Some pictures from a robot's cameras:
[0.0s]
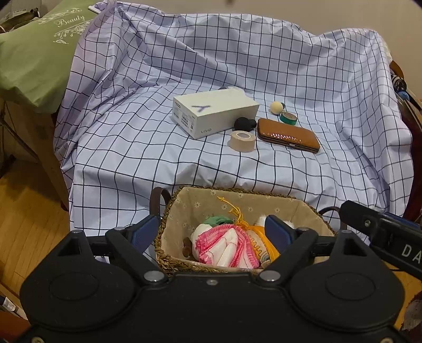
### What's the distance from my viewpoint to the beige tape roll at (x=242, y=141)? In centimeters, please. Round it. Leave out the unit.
36

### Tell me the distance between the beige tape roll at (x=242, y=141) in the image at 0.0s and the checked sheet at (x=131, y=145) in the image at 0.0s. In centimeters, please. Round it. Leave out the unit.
21

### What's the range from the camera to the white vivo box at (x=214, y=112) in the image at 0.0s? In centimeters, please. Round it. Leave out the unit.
37

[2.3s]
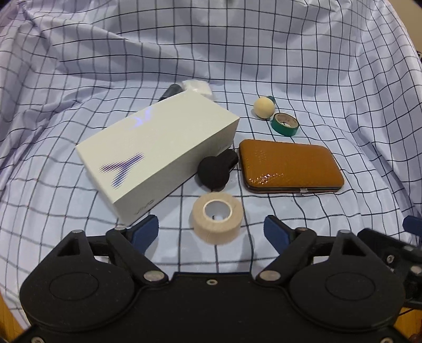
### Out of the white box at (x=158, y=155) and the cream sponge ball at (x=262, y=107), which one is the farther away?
cream sponge ball

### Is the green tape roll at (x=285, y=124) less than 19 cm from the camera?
no

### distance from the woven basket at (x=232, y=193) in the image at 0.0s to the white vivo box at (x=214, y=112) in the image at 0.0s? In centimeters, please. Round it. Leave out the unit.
16

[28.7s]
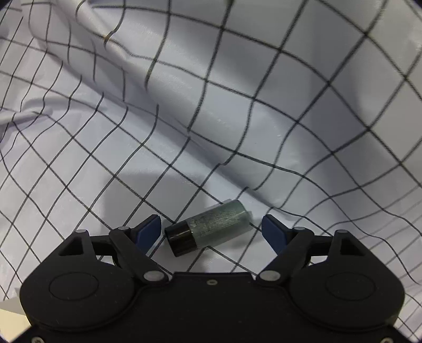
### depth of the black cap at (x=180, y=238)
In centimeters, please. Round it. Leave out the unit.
14

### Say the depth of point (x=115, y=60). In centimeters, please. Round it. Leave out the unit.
12

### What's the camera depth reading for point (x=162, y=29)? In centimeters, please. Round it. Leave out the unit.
10

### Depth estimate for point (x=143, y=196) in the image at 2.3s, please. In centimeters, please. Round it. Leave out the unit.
18

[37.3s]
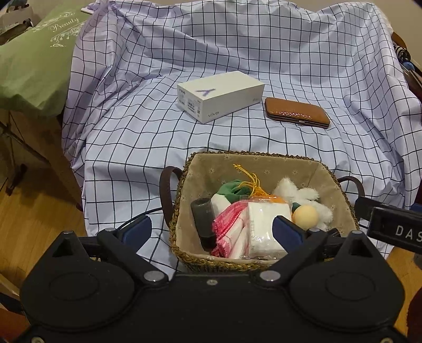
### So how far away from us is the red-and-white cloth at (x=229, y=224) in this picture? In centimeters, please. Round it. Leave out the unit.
22

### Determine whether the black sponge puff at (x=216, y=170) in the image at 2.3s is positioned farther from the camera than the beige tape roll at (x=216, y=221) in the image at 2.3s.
yes

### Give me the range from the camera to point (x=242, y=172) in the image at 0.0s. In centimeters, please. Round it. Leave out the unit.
34

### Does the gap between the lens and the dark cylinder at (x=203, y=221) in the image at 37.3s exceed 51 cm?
no

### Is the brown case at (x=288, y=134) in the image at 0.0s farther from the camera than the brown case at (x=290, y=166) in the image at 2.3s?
yes

